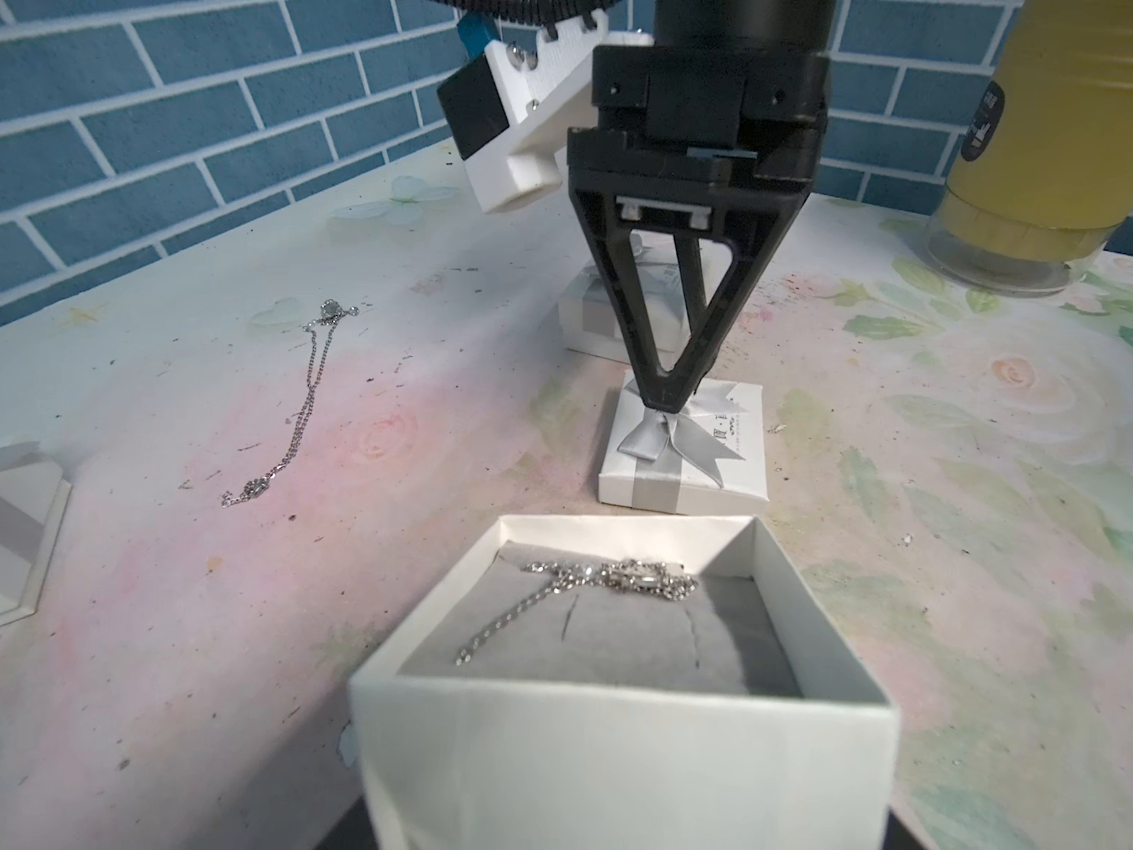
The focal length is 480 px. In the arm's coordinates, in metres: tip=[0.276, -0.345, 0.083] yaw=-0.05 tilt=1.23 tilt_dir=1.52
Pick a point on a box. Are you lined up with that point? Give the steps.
Box: at (456, 789)
Going straight down, the gripper lands at: (611, 804)
Gap right in the image: about -0.022 m
Gap up in the image: about -0.015 m, after correcting for the viewing angle (in raw pixels, the point is above the landing spot)
Image right, in the arm's axes = (cos(yaw), sin(yaw)) = (cos(-0.05), sin(-0.05)) = (0.999, -0.050)
Image up, in the arm's axes = (-sin(yaw), cos(yaw)) = (0.050, 0.999)
Move = gap right * image right + gap up * image up = -0.022 * (0.999, -0.050) + (-0.015) * (0.050, 0.999) = (-0.023, -0.014) m
New position = tip + move = (0.276, -0.345) + (-0.023, -0.014) = (0.253, -0.359) m
Length of the move = sqrt((-0.023)^2 + (-0.014)^2) = 0.027 m
Lined up (within 0.02 m)? 0.027 >= 0.02, so no
